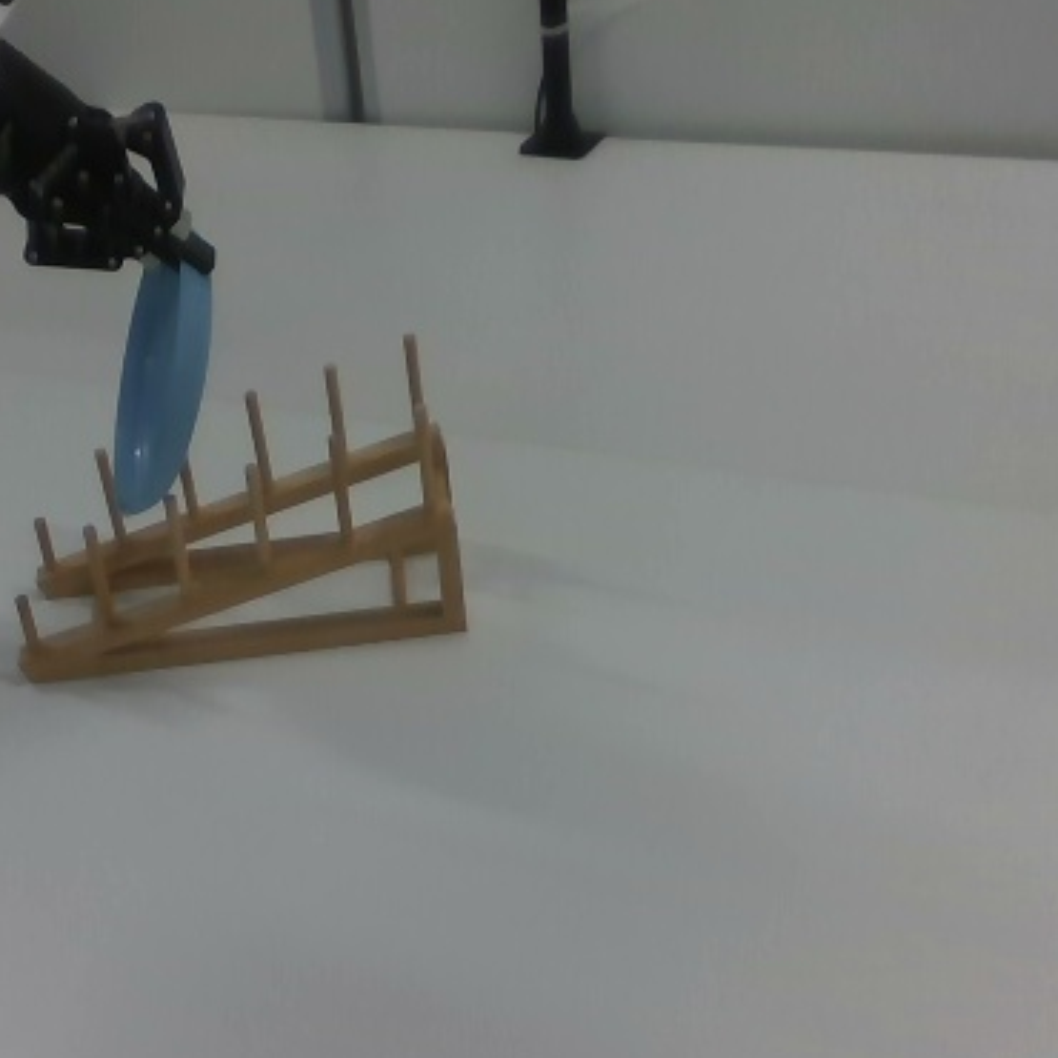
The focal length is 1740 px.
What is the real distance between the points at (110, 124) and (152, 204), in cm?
6.1
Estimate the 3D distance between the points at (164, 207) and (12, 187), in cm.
9.1
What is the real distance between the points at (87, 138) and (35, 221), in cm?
7.2
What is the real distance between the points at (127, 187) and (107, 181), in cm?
1.8
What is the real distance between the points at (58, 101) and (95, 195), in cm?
6.3
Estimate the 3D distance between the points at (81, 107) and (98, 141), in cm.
2.1
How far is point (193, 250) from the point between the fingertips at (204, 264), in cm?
1.9
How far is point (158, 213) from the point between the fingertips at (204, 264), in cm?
5.1
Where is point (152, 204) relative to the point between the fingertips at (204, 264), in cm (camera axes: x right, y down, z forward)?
-2.9, -3.2, -2.8
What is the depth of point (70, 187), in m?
1.014
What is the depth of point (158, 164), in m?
1.002
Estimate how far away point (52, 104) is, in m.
0.975
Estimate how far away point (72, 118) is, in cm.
98.5
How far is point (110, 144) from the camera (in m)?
0.995
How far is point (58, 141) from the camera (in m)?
0.992
